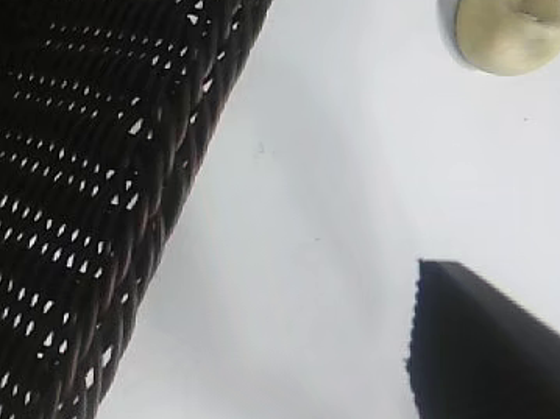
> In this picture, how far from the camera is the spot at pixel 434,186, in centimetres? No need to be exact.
46 cm.
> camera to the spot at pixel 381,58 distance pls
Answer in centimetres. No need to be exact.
41 cm.
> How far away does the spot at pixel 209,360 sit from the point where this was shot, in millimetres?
377 mm.
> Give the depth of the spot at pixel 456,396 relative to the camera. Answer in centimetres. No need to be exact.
11 cm.
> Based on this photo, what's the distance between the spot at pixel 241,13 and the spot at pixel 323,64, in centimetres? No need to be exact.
13 cm.
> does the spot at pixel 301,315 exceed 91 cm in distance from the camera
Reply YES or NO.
NO.
